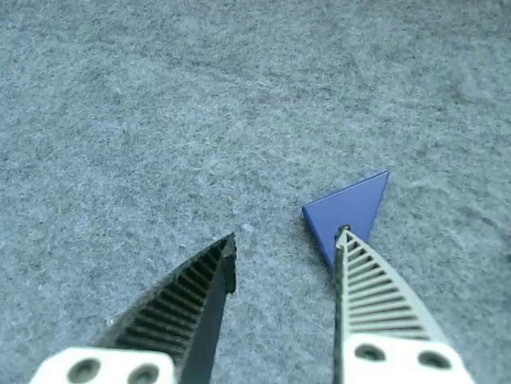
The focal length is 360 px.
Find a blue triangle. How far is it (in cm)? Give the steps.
Position in the image: (352, 206)
Edge pixels: (344, 189), (366, 242)
Apparent span = sqrt((366 - 344)^2 + (242 - 189)^2) = 57 px
Real span: about 2.7 cm
Distance = focal length * real span / apparent span = 360 * 2.7 / 57 = 17.1 cm
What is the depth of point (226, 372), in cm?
16.4
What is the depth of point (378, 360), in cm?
7.4
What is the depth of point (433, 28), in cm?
21.2
